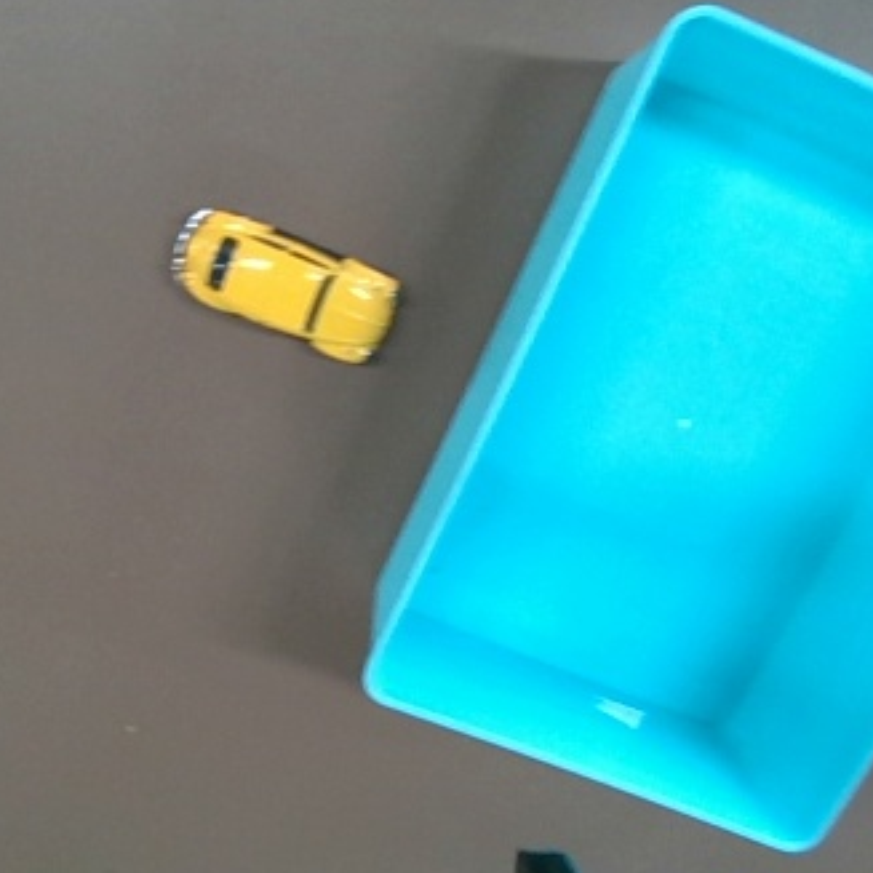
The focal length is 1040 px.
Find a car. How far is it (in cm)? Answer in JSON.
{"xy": [284, 286], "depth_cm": 48.7}
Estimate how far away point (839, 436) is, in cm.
53.3
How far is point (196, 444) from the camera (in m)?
0.550
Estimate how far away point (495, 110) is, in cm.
49.5
